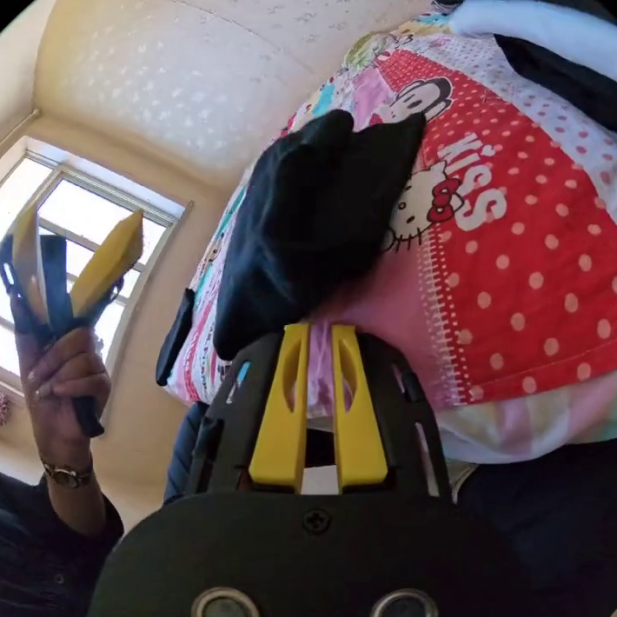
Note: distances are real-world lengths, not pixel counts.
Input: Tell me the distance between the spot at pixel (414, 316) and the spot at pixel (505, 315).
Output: About 5.6 centimetres
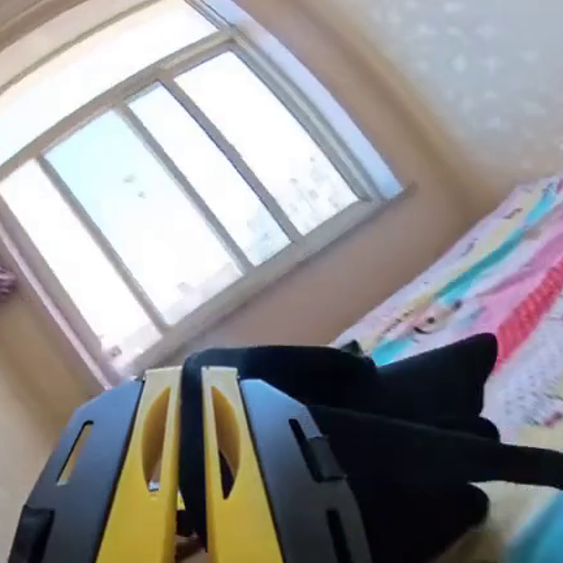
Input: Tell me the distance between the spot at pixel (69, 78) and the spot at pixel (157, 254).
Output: About 139.6 centimetres
